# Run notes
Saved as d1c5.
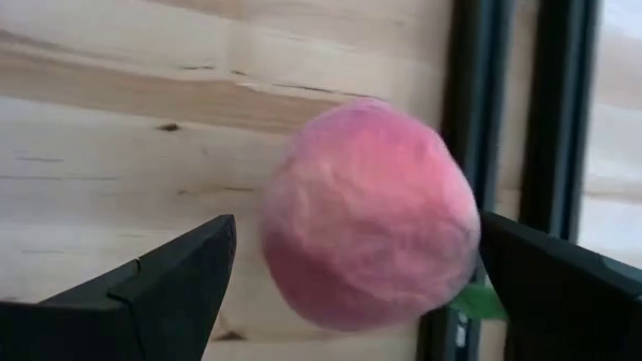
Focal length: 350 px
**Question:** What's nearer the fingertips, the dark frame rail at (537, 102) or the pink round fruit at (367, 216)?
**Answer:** pink round fruit

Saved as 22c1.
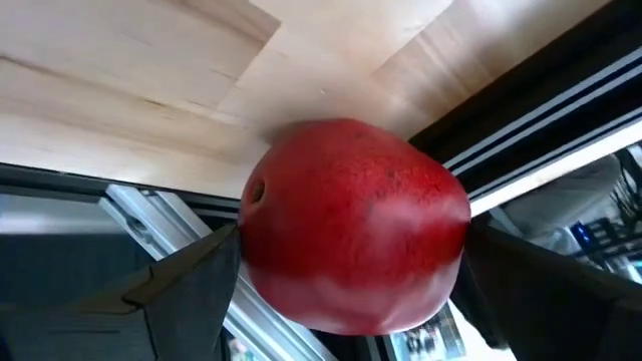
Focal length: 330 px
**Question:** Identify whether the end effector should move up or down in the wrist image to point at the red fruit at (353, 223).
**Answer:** up

